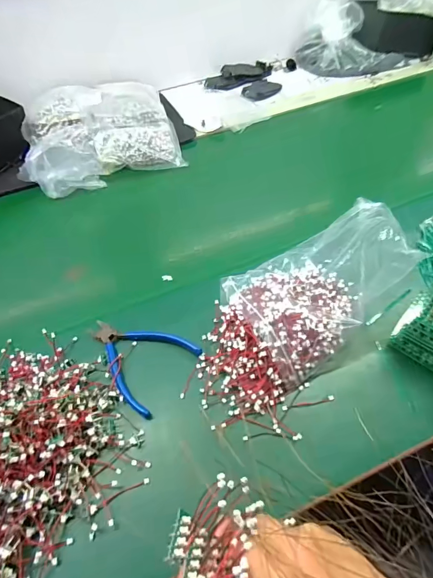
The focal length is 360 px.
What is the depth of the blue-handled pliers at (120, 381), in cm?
43.8
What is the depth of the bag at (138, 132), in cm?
74.8
